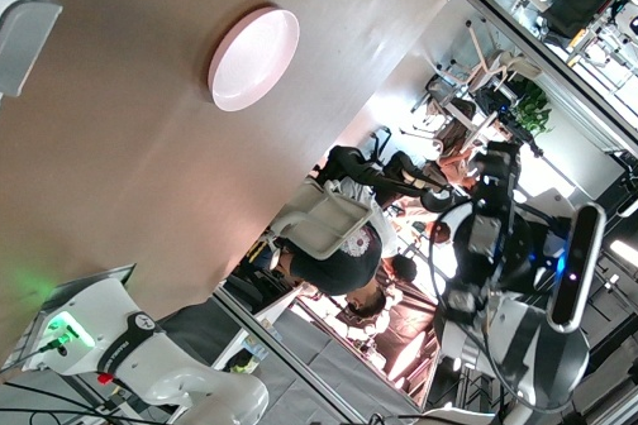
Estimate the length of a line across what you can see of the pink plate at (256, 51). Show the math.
Real span ≈ 18.0 cm
Opposite edges: (213, 96), (294, 15)
Span in pixels = √((294 − 213)² + (96 − 15)²) = 115 px
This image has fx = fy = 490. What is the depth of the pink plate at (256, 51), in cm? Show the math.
Distance from the camera = focal length × real span / span in pixels = 490 × 18.0 / 115 = 76.7 cm
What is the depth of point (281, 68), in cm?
85.1
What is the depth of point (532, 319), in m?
0.471
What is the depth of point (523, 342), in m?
0.471
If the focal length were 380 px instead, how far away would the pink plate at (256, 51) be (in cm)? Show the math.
Distance from the camera = focal length × real span / span in pixels = 380 × 18.0 / 115 = 59.5 cm
